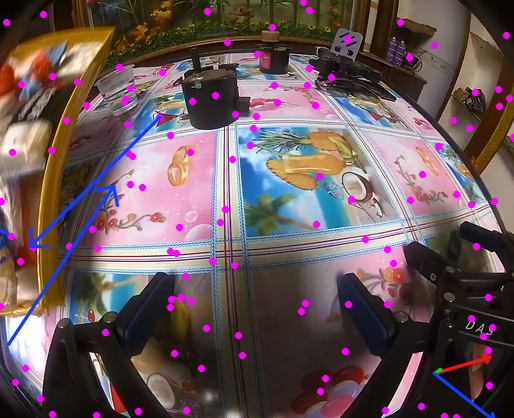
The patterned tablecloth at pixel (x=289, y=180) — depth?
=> 161mm
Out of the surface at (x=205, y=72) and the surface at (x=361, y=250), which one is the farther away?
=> the surface at (x=205, y=72)
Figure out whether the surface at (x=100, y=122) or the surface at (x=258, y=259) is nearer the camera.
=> the surface at (x=258, y=259)
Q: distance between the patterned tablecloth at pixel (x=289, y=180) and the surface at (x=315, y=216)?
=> 39mm
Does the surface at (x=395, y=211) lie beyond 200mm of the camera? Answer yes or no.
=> no
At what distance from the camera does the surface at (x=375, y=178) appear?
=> 165mm
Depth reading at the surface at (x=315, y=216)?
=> 142mm
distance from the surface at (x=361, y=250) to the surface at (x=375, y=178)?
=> 83mm
